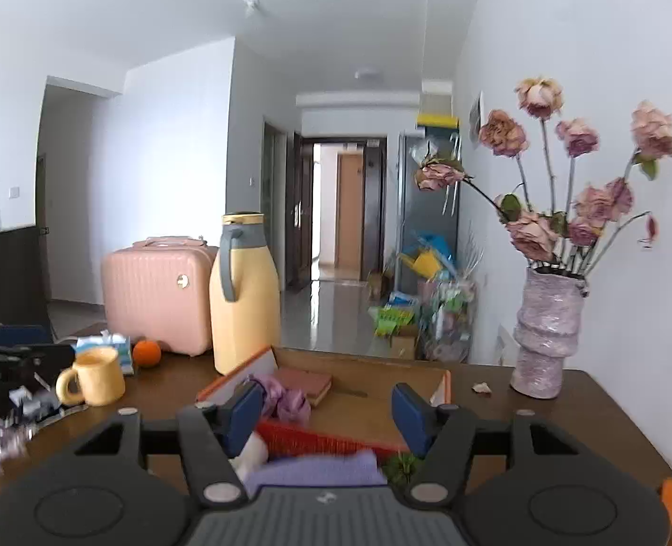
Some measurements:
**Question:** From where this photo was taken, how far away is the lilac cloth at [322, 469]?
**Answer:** Roughly 1.0 feet

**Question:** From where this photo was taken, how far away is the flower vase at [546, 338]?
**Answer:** Roughly 1.8 feet

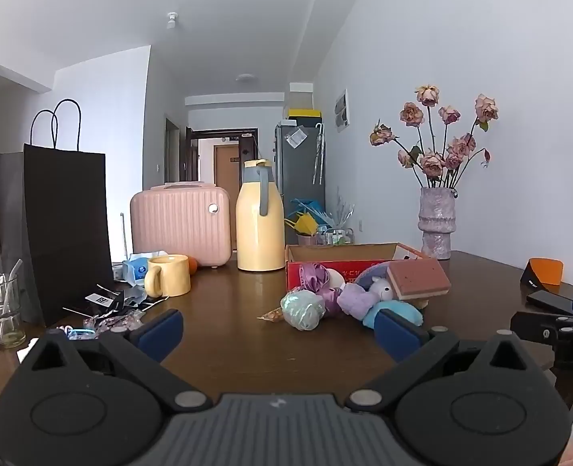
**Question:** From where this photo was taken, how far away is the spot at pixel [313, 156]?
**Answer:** Roughly 11.4 feet

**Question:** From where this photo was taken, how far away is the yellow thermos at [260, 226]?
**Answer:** Roughly 2.7 feet

